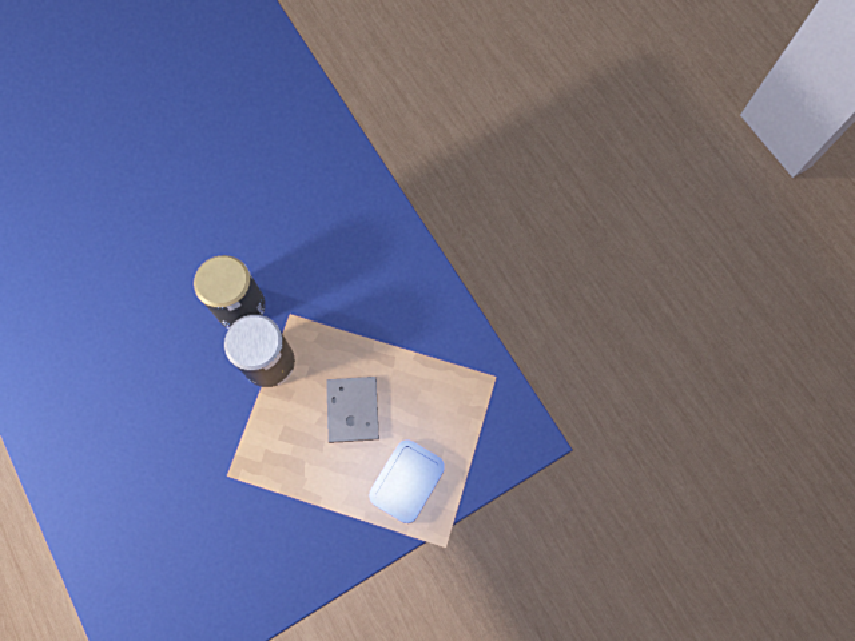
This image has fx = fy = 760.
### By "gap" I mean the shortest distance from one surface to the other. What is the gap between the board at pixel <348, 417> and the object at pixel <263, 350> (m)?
~0.051 metres

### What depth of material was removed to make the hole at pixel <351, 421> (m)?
~0.006 metres

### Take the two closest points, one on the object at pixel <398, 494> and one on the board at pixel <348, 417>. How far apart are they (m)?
~0.028 metres

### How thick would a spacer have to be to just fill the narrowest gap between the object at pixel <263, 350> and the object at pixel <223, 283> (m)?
~0.023 metres

